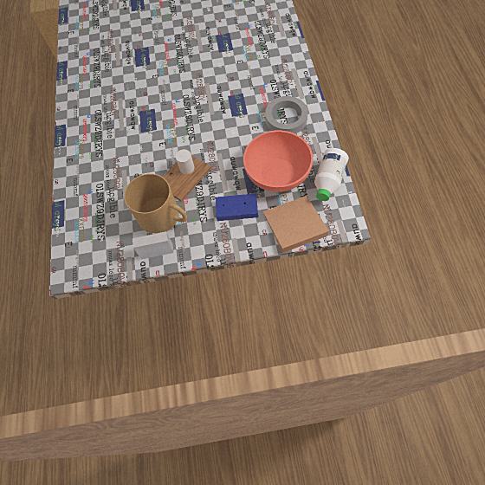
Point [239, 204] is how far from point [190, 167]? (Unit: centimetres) 15.4
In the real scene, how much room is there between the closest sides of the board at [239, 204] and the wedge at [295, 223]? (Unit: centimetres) 1.2
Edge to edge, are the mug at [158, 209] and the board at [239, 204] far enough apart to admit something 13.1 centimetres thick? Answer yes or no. no
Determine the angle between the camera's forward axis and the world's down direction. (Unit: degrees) 26
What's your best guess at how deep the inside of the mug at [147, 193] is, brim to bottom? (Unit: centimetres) 9.5
